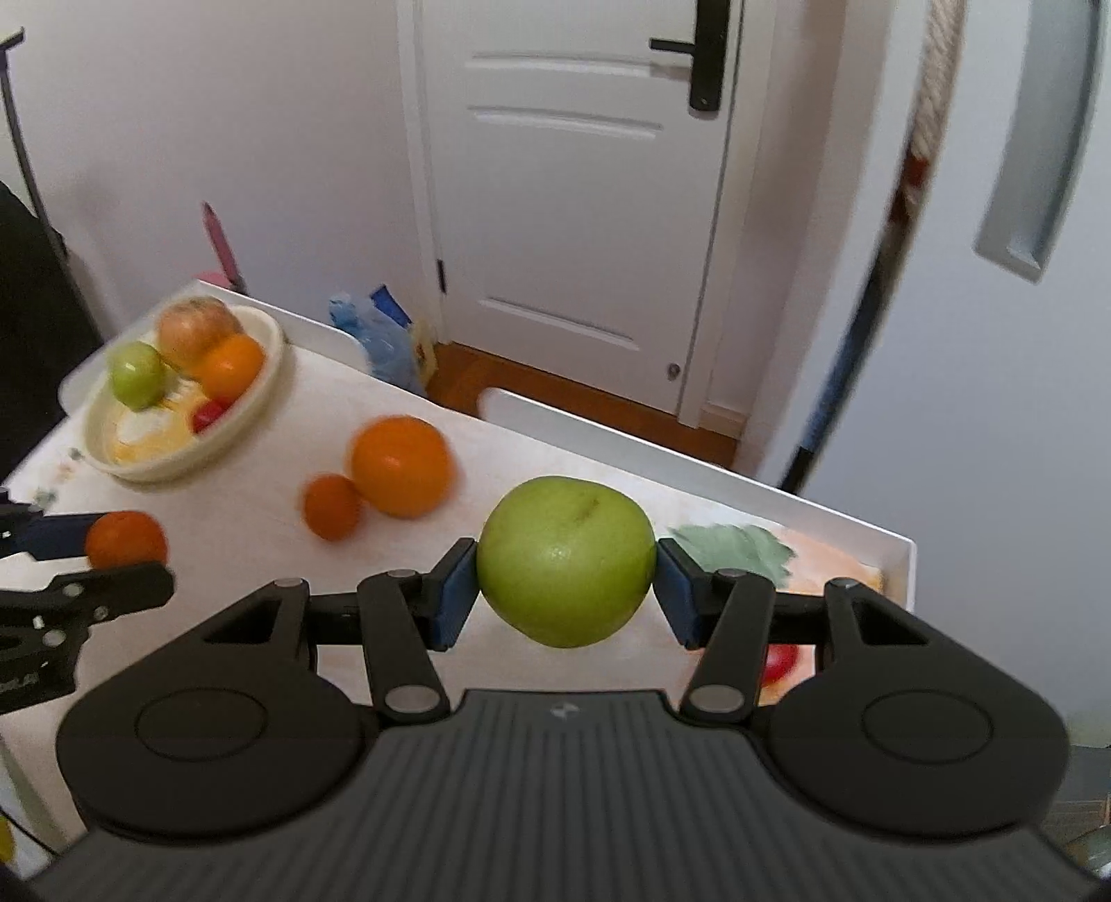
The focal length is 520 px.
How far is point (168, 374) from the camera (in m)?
0.365
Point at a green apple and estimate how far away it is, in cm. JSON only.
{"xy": [566, 560], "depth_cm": 11.5}
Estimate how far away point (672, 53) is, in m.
0.801
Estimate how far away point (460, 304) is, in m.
1.521
